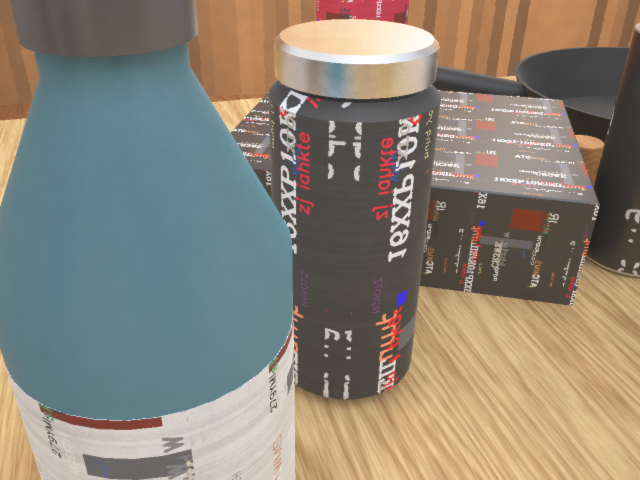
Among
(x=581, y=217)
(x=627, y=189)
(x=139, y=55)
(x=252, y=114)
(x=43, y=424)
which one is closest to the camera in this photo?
(x=139, y=55)

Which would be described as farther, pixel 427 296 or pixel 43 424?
pixel 427 296

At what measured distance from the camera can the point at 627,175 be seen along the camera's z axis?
32.9 centimetres

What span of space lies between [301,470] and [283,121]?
0.428 ft

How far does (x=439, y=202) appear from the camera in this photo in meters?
0.32

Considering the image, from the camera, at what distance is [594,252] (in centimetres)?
35.9

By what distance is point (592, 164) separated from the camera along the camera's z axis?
43.1 centimetres

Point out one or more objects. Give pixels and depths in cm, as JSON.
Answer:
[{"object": "jar", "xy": [354, 194], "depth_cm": 21.4}]

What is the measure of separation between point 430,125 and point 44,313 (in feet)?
0.48

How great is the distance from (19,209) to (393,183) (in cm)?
13.2

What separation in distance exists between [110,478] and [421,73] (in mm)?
149

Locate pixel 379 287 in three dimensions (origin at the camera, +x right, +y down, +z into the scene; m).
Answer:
(0.022, 0.018, 0.237)

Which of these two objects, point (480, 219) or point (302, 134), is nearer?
point (302, 134)

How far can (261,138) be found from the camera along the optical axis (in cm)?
36.5

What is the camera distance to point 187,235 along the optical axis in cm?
10.8

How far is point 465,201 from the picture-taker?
1.030 ft

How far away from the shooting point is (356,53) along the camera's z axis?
197 mm

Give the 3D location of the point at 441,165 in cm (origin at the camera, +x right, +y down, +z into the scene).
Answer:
(6.5, -4.0, 33.5)
